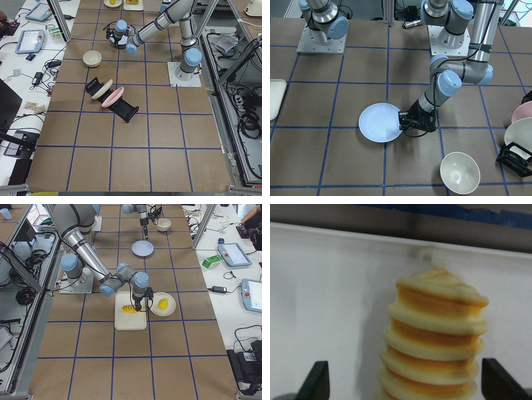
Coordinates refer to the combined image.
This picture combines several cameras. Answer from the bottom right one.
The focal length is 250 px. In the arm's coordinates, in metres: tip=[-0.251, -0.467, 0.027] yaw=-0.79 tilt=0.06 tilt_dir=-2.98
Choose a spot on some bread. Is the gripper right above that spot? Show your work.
Bread: at (435, 339)
Where the gripper would land: (403, 365)
Error right in the picture ≈ 0.018 m
Error up in the picture ≈ 0.023 m
Picture right, in the arm's axes = (cos(yaw), sin(yaw)) = (cos(-0.79), sin(-0.79)) = (0.704, -0.710)
Picture up, in the arm's axes = (-sin(yaw), cos(yaw)) = (0.710, 0.704)
Move = error right × picture right + error up × picture up = 0.018 × (0.704, -0.710) + 0.023 × (0.710, 0.704) = (0.029, 0.003) m
New position = tip + move = (-0.251, -0.467) + (0.029, 0.003) = (-0.222, -0.464) m
Distance to move = √(0.029² + 0.003²) = 0.029 m
Lined up (within 0.02 m)? 0.029 ≥ 0.02, so no
